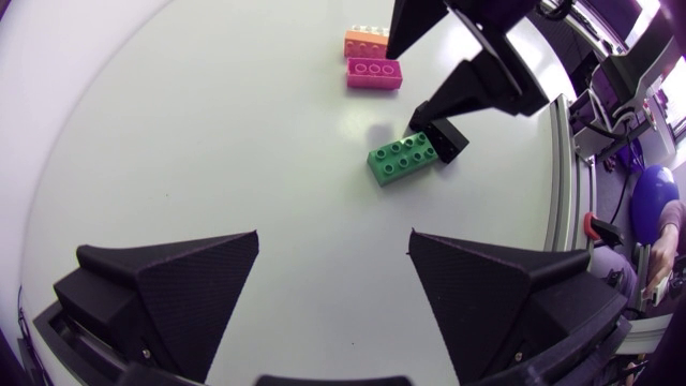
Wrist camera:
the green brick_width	33 mm
